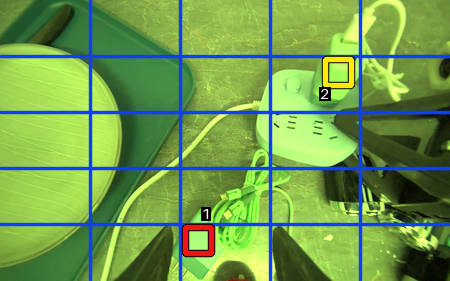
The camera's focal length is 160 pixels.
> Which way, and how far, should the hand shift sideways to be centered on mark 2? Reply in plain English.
It comes to 87 mm to the right.
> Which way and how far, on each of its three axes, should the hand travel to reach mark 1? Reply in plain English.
About 24 mm to the left, 61 mm down and 33 mm forward.
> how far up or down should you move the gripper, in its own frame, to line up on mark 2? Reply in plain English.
Move 78 mm up.
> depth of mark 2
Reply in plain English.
It's about 119 mm away.
